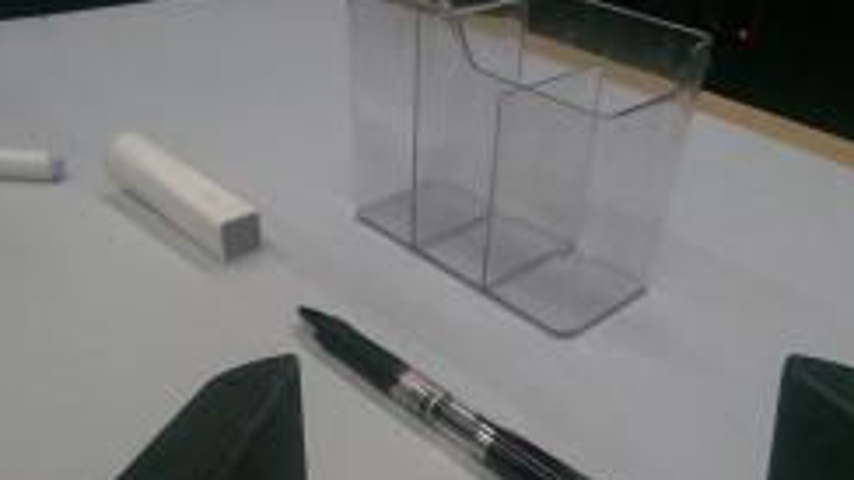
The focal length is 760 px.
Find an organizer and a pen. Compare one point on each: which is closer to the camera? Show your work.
Organizer: at (558, 61), depth ≈ 30.2 cm
Pen: at (544, 478), depth ≈ 21.6 cm
Depths: 21.6 < 30.2
Closer to the camera: pen
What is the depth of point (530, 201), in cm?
26.3
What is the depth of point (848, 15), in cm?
177.8
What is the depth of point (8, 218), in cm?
32.6
